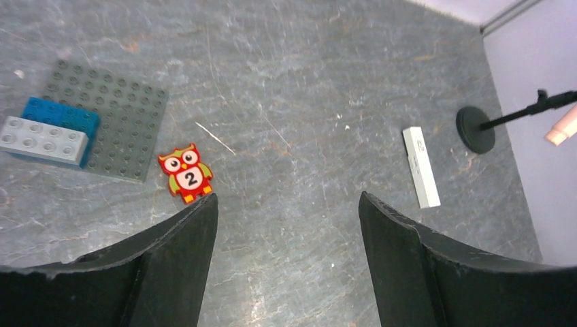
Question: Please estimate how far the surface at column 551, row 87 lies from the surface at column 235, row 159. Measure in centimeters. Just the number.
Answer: 79.9

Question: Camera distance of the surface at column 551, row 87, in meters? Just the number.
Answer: 0.715

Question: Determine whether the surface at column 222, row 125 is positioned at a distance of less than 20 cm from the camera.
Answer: No.

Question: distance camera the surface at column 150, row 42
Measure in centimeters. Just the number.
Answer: 40.9

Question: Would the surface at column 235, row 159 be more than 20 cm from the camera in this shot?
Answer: Yes.

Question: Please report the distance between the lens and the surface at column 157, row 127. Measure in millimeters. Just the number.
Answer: 377

